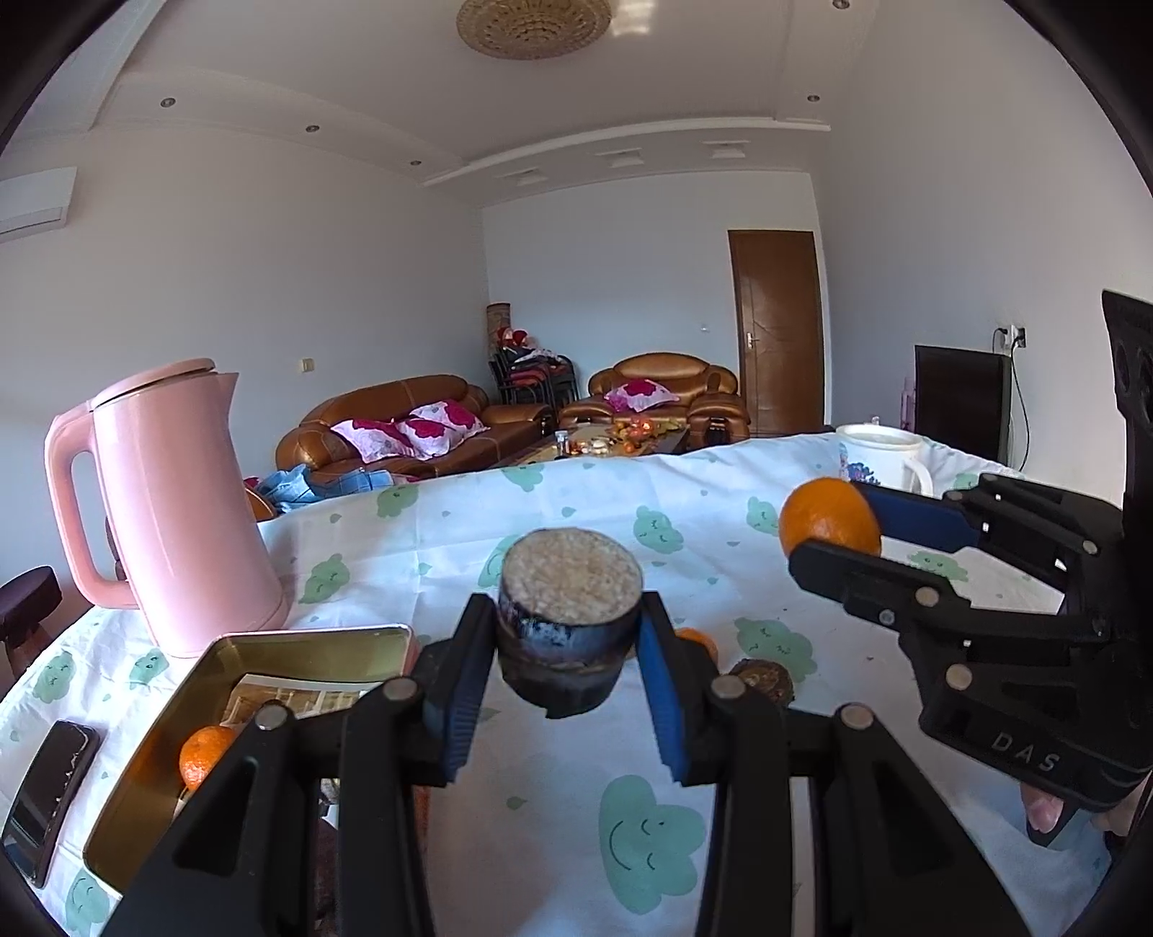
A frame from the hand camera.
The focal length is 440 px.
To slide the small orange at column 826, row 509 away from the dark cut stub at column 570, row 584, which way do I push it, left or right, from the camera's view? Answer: right
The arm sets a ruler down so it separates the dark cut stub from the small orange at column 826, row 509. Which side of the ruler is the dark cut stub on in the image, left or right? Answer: left
